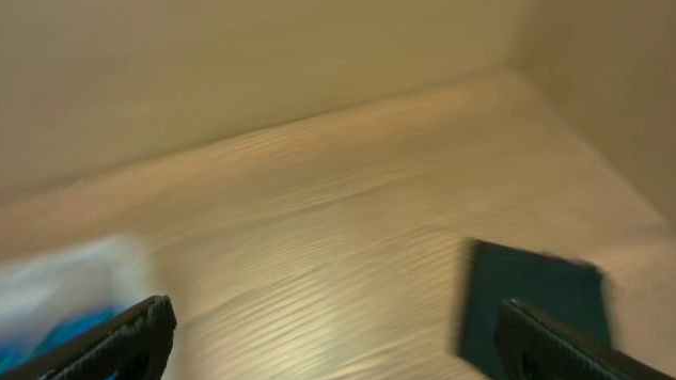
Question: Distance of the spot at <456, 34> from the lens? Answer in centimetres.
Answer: 54.7 cm.

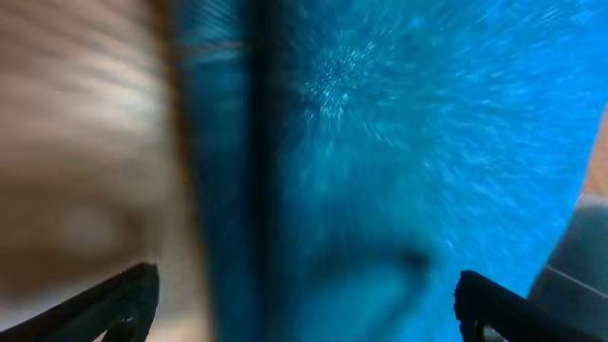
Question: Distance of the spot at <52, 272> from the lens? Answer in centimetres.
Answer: 9.4 cm.

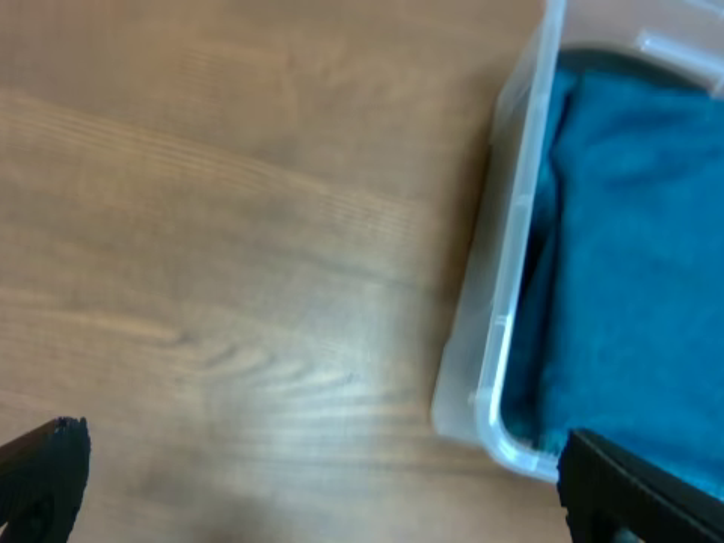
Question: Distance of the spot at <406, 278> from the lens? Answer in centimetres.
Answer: 42.5 cm.

